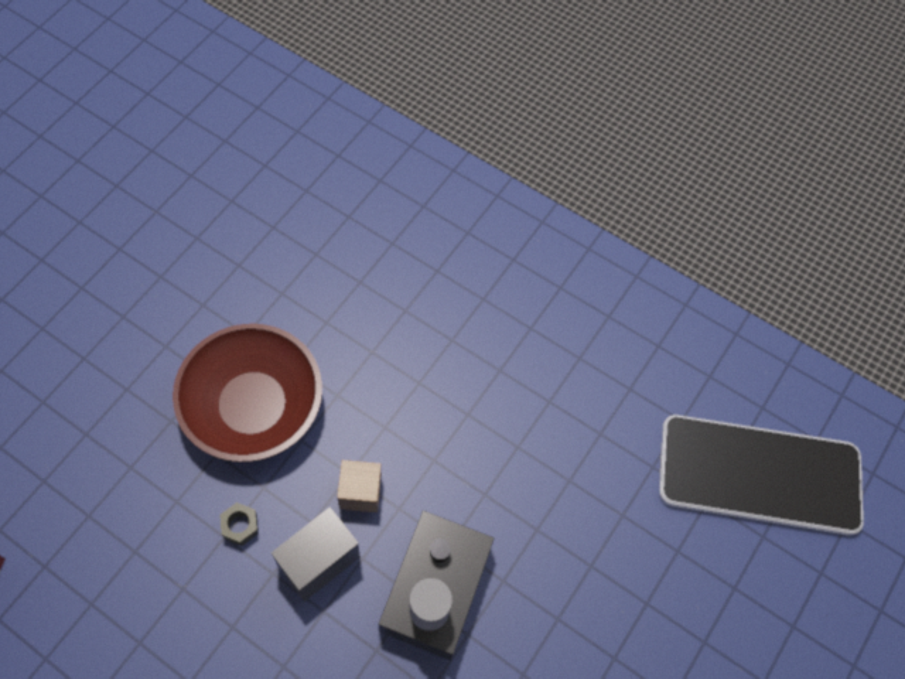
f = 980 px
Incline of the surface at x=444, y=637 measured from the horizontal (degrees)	0
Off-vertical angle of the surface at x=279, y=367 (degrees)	55
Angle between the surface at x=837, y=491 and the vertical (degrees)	90
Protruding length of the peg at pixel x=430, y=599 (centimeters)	4
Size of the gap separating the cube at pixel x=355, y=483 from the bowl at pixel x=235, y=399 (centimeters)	4
